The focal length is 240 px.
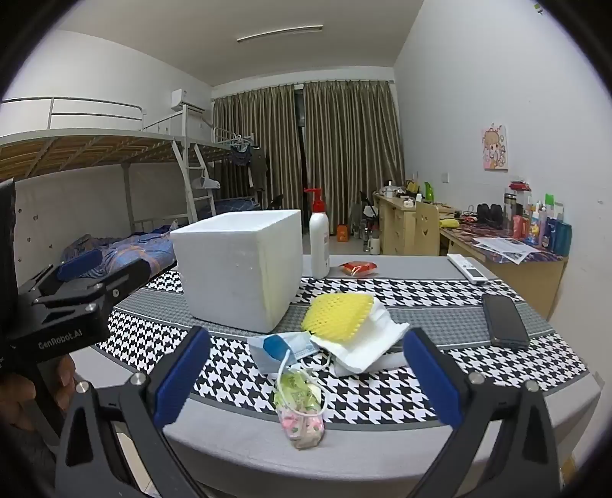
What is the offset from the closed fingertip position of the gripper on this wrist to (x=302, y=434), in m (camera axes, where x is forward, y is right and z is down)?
(0.037, -0.005, 0.116)

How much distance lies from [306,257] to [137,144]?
1943 mm

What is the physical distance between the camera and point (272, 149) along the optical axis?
3.742 m

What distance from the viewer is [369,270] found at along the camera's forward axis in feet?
1.720

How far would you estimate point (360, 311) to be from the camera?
27.6cm

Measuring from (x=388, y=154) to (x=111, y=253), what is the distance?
12.961 ft

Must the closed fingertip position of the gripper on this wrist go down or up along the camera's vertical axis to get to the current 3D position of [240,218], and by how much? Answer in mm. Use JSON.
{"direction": "up", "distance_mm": 122}

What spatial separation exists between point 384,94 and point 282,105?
180.6cm

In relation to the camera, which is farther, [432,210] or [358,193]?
[358,193]

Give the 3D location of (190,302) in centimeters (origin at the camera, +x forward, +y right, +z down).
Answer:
(37.6, -20.5, 7.4)

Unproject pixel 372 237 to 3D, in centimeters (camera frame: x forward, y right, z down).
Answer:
(301.8, 87.2, -31.0)

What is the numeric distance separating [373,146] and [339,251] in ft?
6.406

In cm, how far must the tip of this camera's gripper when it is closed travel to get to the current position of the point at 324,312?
19.0

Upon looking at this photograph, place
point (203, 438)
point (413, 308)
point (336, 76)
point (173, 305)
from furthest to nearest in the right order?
point (336, 76)
point (173, 305)
point (413, 308)
point (203, 438)

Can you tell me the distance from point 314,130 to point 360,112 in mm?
853

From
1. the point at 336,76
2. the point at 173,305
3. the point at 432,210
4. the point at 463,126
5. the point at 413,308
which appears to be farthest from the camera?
the point at 336,76

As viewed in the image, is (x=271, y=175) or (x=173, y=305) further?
(x=271, y=175)

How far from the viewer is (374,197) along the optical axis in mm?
3589

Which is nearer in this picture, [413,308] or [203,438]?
[203,438]

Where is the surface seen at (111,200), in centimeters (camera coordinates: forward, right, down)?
(186.2, -215.8, -66.6)

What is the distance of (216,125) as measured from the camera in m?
3.695

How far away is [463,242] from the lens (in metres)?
0.780

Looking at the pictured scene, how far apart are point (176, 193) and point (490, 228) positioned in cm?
369.3

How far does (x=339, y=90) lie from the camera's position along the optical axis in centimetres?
321.7

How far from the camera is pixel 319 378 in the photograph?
25.8 cm

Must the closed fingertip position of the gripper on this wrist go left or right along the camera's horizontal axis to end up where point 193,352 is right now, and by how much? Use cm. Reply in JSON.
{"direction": "left", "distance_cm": 5.0}

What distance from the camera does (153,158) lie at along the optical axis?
221.4 cm
